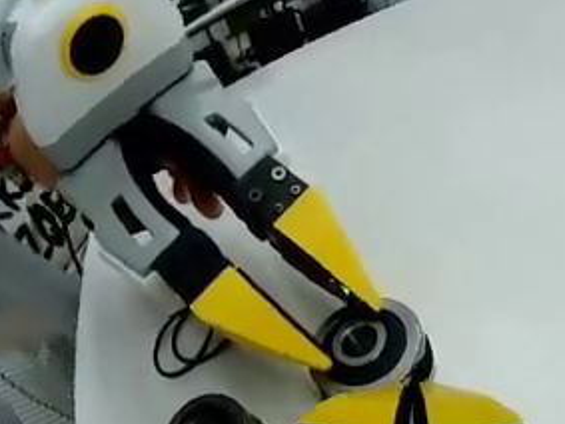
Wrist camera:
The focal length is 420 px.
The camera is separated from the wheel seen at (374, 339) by 13.2 centimetres.
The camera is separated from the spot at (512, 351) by 12.2 centimetres.
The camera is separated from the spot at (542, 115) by 21.5 centimetres.
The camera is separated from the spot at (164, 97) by 17.5 centimetres.
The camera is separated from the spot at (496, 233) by 16.5 centimetres.
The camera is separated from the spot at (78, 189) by 16.3 centimetres.
